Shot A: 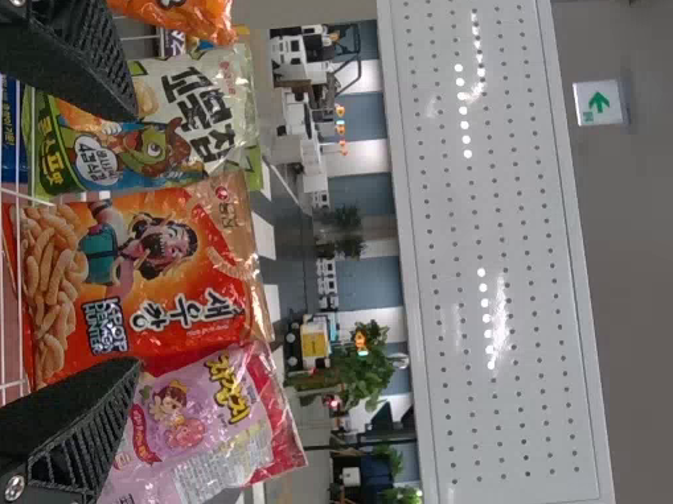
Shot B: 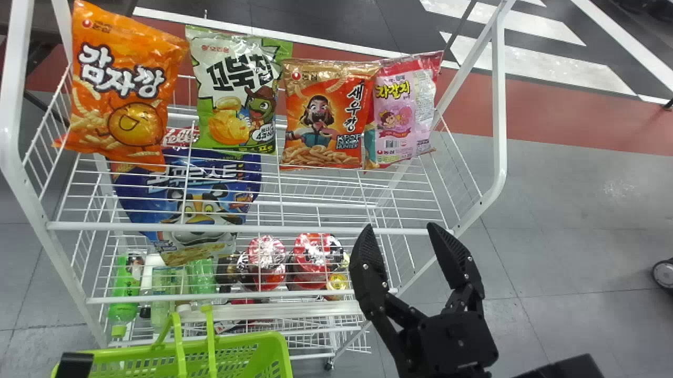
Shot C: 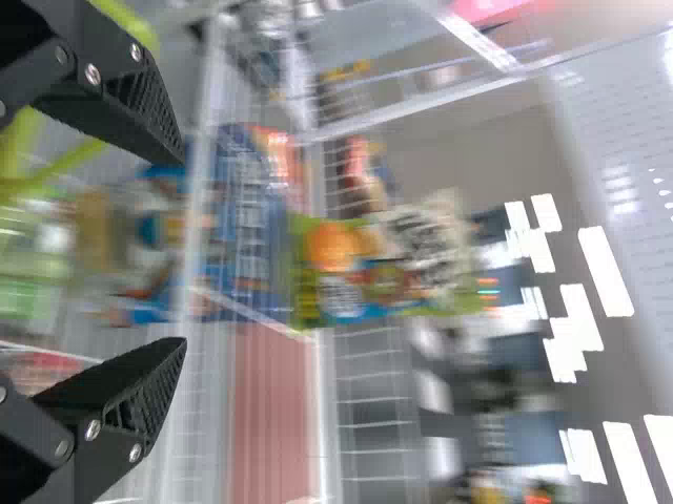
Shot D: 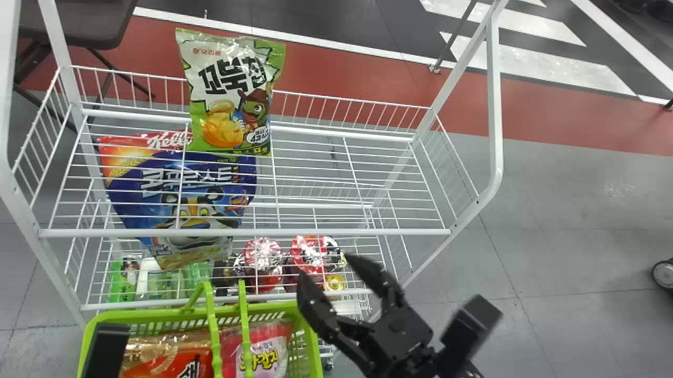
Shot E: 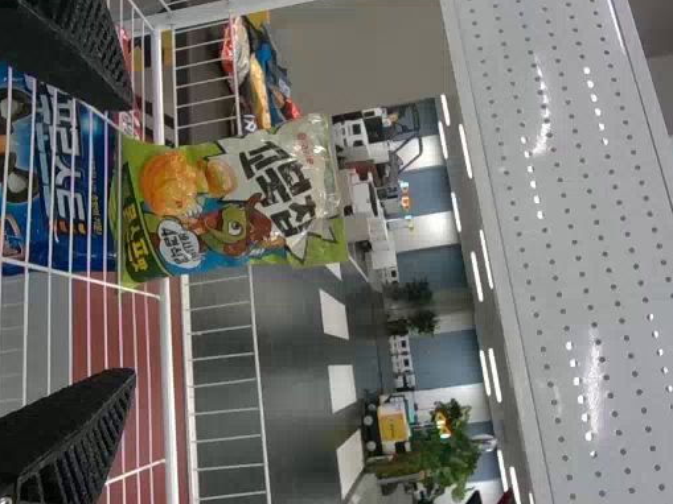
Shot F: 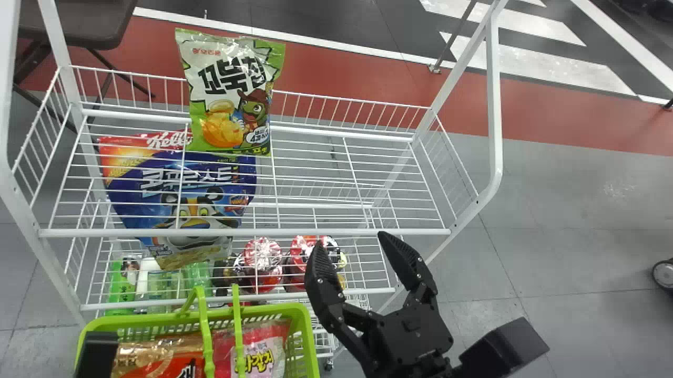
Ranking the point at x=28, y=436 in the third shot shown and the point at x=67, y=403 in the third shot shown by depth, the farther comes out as the point at x=67, y=403 in the third shot shown.
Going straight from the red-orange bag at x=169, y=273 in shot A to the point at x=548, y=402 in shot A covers 385 millimeters.
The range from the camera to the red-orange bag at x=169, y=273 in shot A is 461 millimeters.
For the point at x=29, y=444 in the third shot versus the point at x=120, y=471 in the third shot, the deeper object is the point at x=120, y=471 in the third shot.
